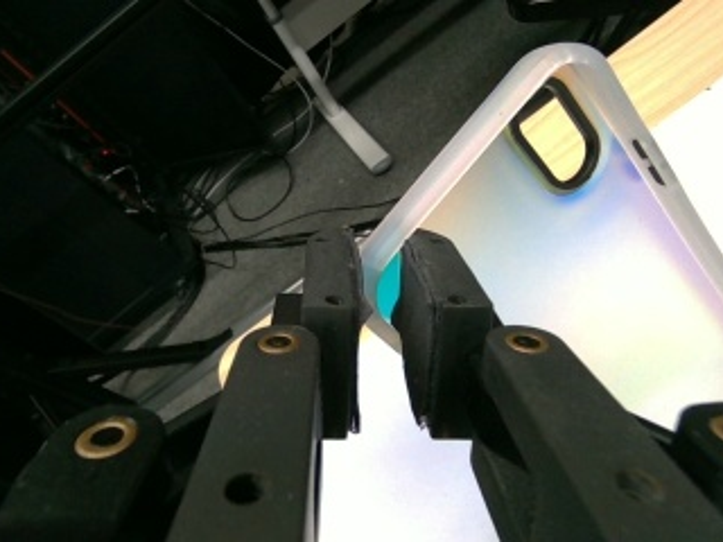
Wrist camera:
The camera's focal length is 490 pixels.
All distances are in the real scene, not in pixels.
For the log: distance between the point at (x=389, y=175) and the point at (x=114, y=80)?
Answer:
87.2 cm
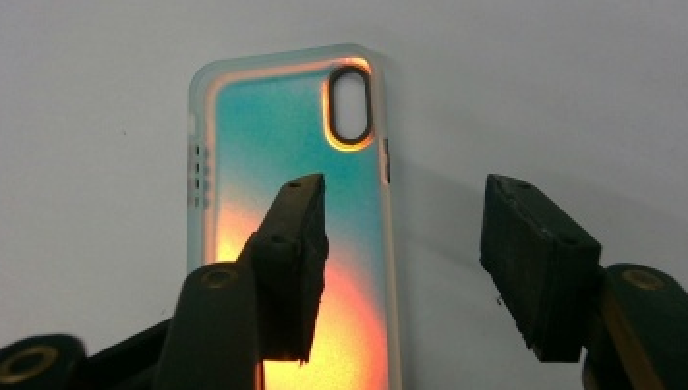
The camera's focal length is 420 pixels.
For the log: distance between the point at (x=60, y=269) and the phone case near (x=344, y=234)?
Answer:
11.6 cm
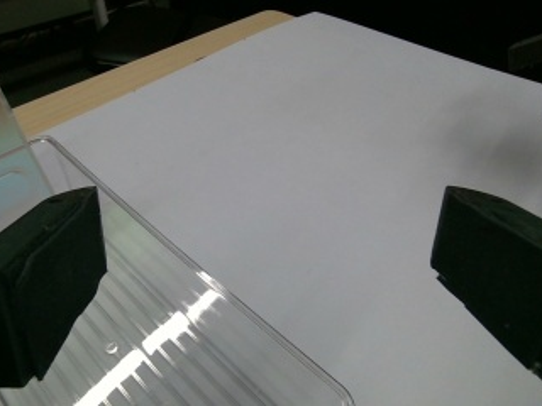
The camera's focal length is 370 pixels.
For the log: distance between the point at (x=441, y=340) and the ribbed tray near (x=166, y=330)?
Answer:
18.3 cm
